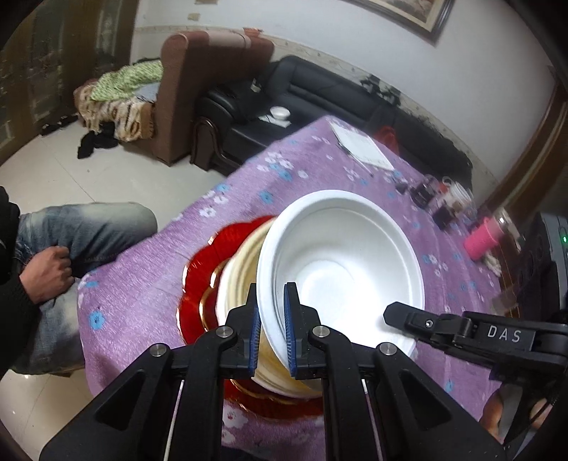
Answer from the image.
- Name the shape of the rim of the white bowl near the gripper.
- Round
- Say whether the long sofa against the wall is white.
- No, it's black.
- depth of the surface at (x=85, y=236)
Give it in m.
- 0.325 m.
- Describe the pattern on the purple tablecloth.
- Small blue and white flowers
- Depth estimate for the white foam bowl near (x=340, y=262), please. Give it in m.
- 0.154 m.
